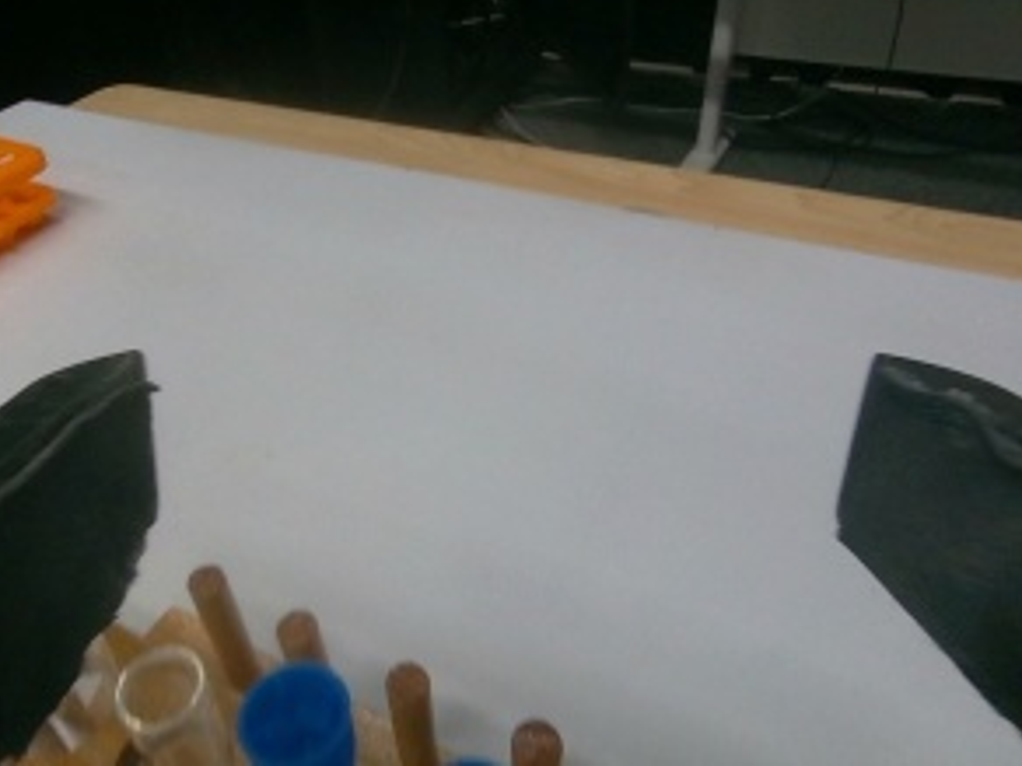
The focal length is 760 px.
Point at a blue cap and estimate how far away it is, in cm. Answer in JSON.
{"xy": [299, 708], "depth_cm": 11.0}
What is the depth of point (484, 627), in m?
0.251
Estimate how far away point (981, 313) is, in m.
0.347
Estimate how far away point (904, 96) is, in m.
1.864
